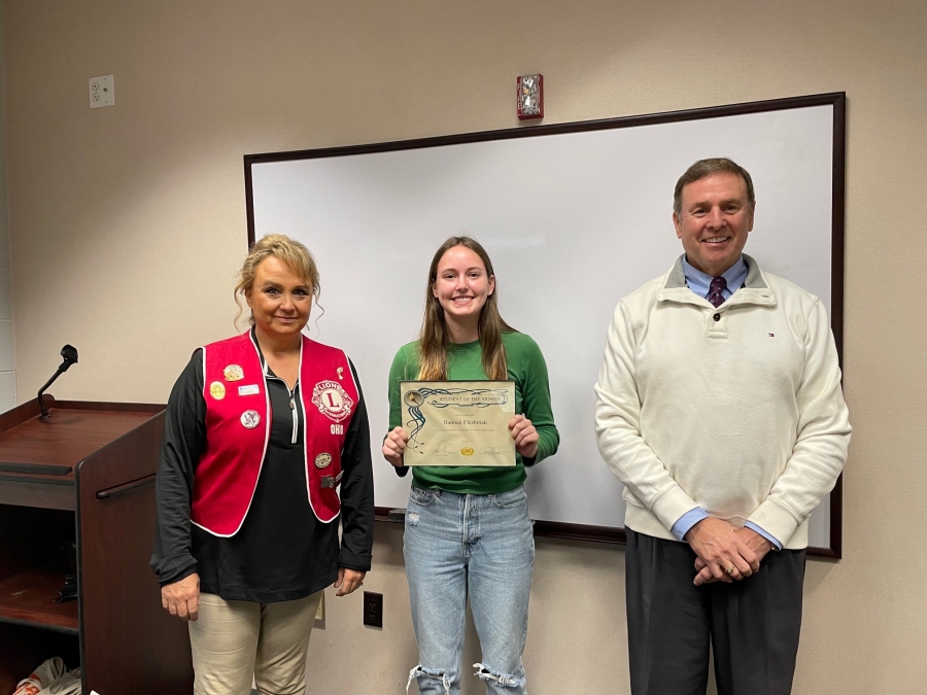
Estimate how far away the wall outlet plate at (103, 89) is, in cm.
273.6
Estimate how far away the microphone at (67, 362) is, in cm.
238.7
